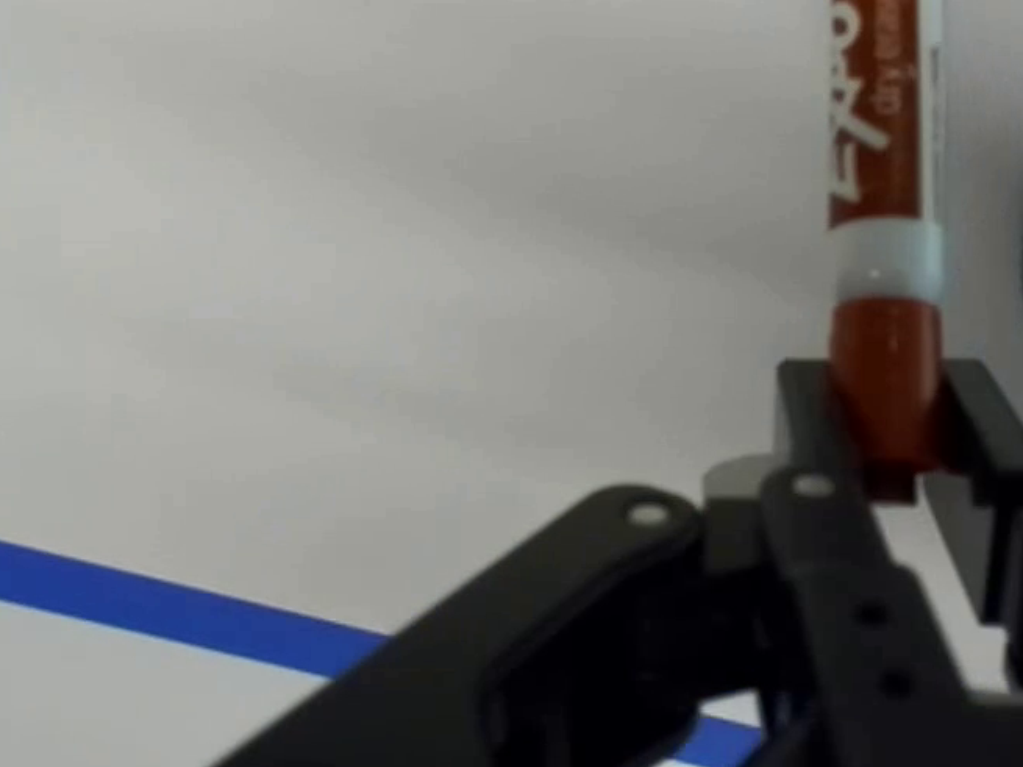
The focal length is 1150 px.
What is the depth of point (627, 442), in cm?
31.4
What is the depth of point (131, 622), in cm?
34.6
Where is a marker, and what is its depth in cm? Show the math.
Position in the image: (886, 11)
Edges: (831, 121), (941, 121)
Apparent size = 941 - 831 = 110 px
True size ≈ 1.5 cm
Depth = focal length · true size / apparent size = 1150 · 1.5 / 110 = 15.7 cm
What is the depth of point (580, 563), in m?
0.111
